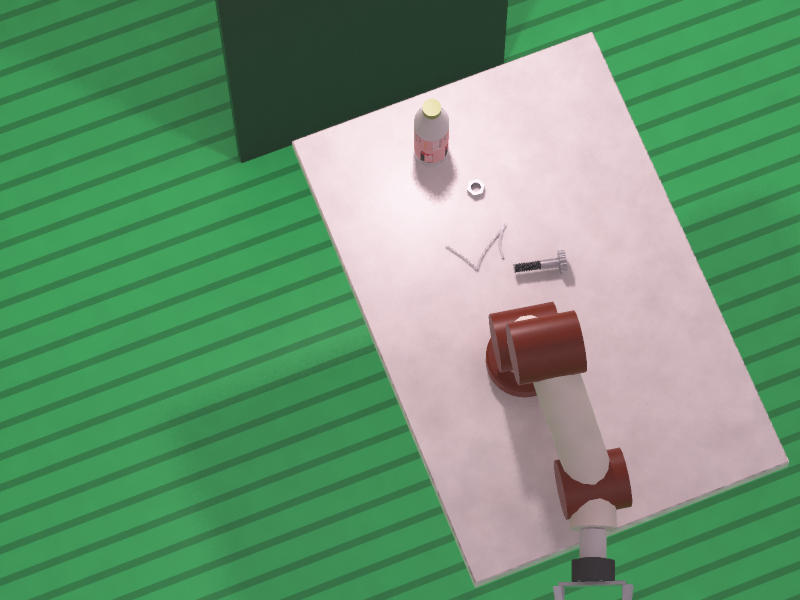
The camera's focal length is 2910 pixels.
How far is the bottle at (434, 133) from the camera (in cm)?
462.2
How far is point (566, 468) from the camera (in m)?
4.415
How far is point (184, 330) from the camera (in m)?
5.604
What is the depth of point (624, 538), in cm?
546.1
